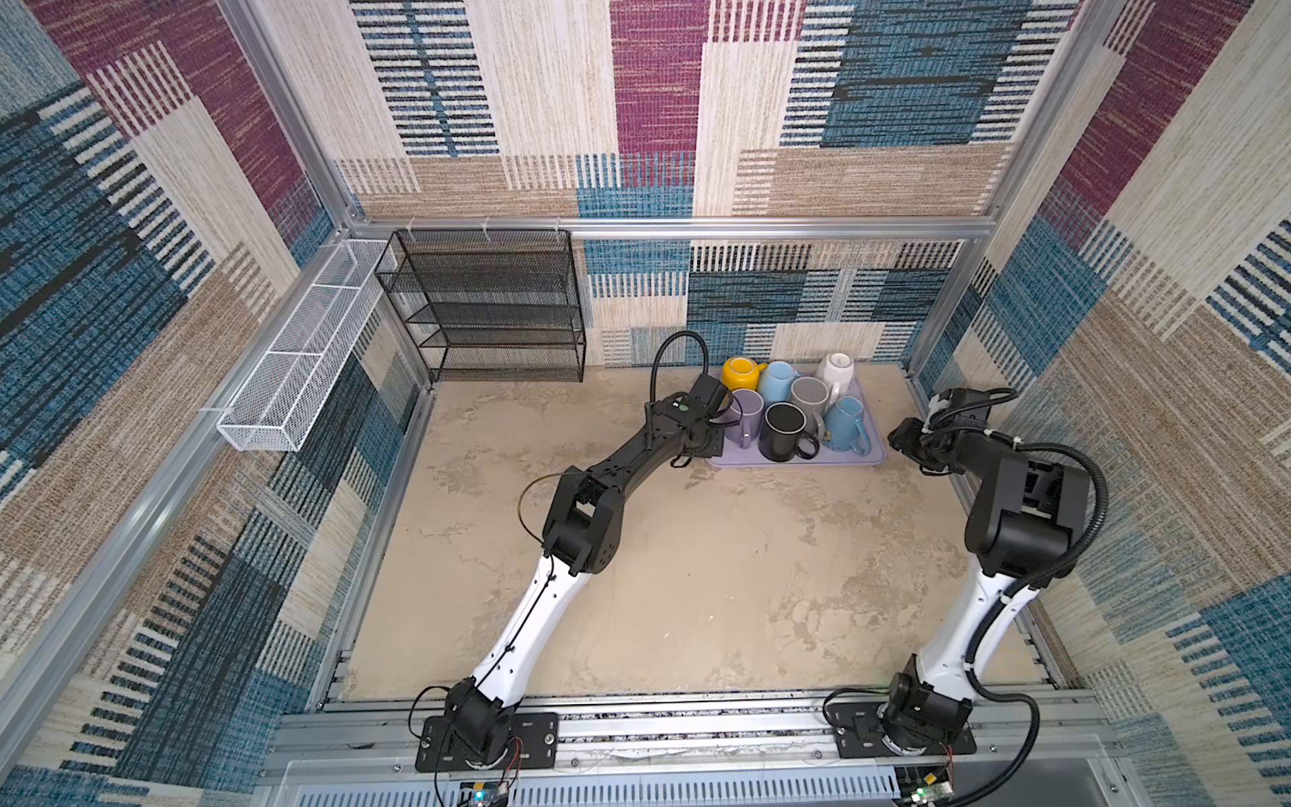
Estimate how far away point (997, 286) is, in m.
0.973
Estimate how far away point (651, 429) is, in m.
0.772
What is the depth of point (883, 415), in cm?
113.1
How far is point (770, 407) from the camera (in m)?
1.031
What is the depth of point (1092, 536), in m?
0.494
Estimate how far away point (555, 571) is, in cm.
67.8
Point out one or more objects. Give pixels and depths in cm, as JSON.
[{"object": "lavender plastic tray", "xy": [731, 455], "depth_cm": 107.9}, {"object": "blue floral dotted mug", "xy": [845, 430], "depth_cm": 103.1}, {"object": "grey ceramic mug", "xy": [811, 393], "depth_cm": 103.9}, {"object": "white ceramic mug", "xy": [838, 366], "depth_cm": 108.9}, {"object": "yellow round mug", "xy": [737, 372], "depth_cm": 109.6}, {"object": "black ceramic mug", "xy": [782, 430], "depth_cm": 98.8}]
